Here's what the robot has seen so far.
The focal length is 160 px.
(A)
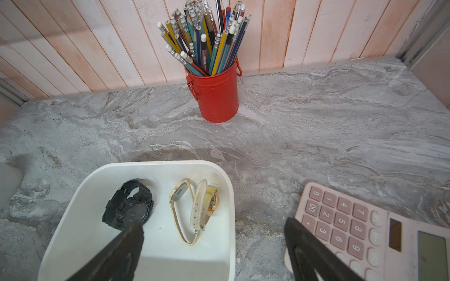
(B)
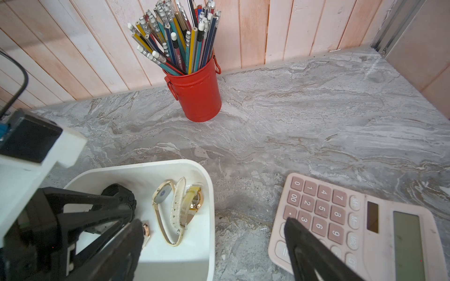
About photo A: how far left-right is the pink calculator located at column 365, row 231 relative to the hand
right by 186 millimetres
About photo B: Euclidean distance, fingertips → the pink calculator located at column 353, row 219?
201 millimetres
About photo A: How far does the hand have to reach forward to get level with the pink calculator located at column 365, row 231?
66 millimetres
